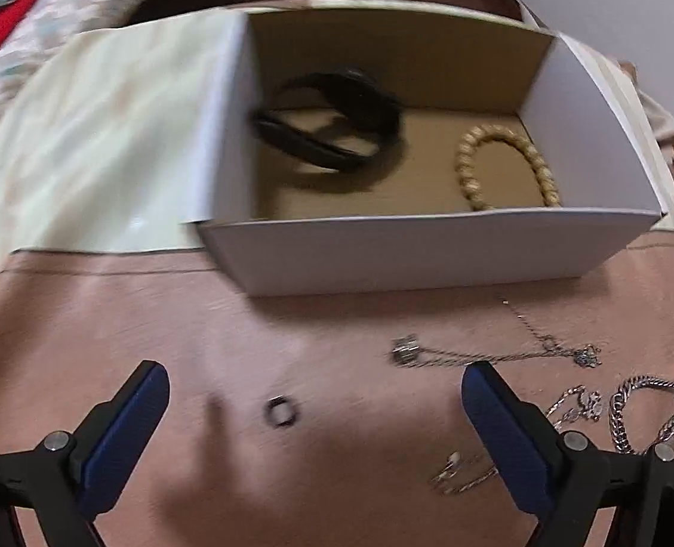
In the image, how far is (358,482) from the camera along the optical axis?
0.132 m

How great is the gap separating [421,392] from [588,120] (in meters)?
0.155

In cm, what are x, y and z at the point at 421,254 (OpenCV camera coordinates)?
(2.9, -0.6, 12.2)

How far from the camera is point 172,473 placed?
0.422 ft

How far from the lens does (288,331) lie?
15.4 centimetres

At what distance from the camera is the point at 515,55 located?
16.1 cm

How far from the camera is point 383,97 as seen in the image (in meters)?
0.164

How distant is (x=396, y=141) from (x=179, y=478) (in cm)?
19.9

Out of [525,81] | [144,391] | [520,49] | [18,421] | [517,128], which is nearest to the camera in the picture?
[144,391]

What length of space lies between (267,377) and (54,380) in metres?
0.112

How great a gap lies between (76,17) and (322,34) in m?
0.381

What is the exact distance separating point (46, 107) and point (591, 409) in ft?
1.370

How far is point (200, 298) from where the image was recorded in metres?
0.158

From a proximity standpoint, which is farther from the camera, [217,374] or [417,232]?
[217,374]

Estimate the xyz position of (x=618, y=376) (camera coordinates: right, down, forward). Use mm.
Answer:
(151, 56, 147)

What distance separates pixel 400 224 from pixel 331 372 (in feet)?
0.249

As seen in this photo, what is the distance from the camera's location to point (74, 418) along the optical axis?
0.132 m

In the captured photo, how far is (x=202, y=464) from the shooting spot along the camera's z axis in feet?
0.431

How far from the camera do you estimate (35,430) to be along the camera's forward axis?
125 mm

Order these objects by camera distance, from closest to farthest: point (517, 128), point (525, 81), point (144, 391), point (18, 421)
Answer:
point (144, 391), point (18, 421), point (525, 81), point (517, 128)

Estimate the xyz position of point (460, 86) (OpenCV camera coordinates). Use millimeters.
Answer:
(74, -108, 184)

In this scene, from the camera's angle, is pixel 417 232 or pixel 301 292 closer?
pixel 417 232

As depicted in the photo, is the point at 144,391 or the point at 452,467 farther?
the point at 452,467
